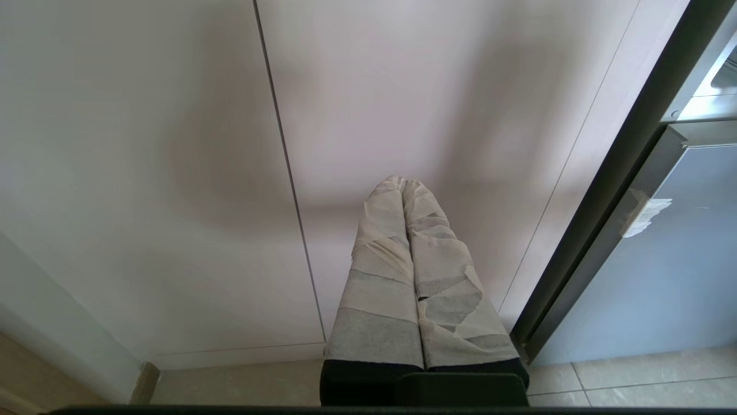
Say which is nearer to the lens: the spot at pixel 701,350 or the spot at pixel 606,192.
the spot at pixel 606,192
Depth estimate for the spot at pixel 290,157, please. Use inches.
approx. 22.6 in
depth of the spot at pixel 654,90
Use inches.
approx. 22.0 in
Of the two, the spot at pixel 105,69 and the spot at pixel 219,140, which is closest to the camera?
the spot at pixel 105,69
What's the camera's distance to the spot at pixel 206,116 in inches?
approx. 20.1 in
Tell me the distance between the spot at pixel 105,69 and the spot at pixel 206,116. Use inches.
approx. 4.7 in
